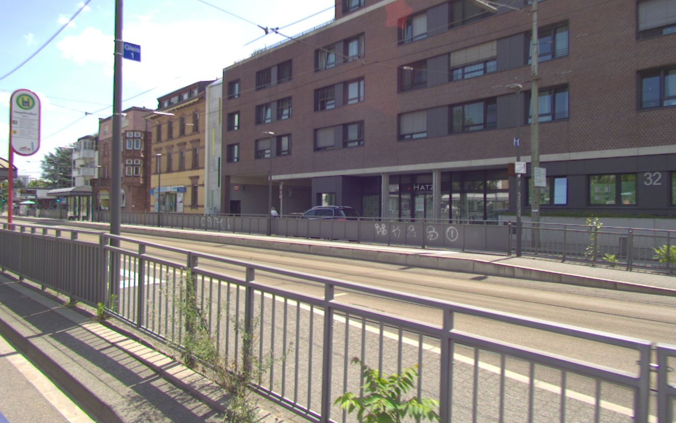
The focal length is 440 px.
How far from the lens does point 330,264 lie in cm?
1243

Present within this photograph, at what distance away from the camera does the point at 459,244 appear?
1353 cm

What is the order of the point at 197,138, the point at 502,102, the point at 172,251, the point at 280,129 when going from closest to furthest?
the point at 172,251 < the point at 502,102 < the point at 280,129 < the point at 197,138

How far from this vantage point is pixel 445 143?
80.4 feet

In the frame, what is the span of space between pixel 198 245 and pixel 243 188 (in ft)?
77.9

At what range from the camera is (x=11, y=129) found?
8.89 meters

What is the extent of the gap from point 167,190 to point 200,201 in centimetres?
774

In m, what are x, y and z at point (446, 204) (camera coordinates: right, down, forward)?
(6.66, -0.42, 26.97)

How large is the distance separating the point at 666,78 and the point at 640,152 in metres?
3.13

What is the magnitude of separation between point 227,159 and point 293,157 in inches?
386

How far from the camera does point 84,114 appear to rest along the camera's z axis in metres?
18.2

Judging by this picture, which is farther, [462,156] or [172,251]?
[462,156]

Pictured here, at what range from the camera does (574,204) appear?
20.1m

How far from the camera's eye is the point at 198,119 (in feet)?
156

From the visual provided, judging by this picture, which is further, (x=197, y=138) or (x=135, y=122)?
(x=135, y=122)

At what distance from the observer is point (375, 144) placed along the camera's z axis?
28.1m

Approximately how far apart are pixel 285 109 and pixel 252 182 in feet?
34.2

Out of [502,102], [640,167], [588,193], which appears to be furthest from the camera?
[502,102]

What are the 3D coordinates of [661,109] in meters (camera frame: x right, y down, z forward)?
(13.06, -3.99, 17.69)

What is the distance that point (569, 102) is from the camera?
24372mm

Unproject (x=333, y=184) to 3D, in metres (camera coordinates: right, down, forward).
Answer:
(-0.35, -1.89, 30.89)

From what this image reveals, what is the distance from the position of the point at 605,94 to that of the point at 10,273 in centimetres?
2175
